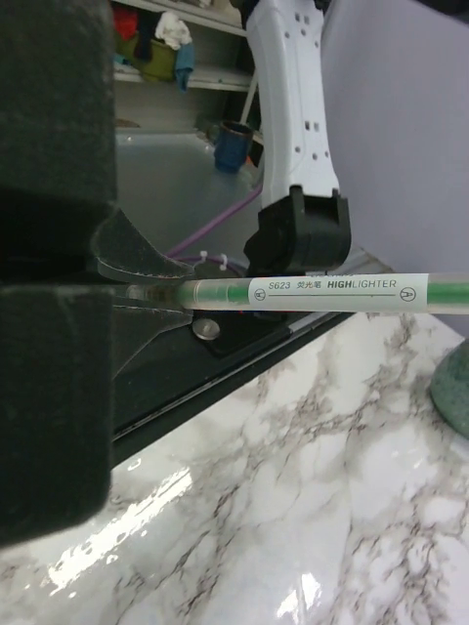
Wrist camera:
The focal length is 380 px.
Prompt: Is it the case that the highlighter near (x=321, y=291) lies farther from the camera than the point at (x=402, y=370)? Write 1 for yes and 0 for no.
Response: 0

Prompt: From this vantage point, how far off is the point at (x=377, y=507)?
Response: 31.0 cm

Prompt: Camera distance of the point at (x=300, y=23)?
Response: 34.6 cm

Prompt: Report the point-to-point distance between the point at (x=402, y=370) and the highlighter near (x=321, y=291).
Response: 39.2 cm

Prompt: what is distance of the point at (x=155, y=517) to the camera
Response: 26.0 cm

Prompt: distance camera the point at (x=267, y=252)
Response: 37.1 cm

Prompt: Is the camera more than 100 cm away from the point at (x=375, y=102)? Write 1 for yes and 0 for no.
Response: 0

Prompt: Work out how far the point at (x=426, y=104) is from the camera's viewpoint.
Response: 52.5 cm

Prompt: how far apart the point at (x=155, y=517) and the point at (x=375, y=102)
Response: 61.5 cm

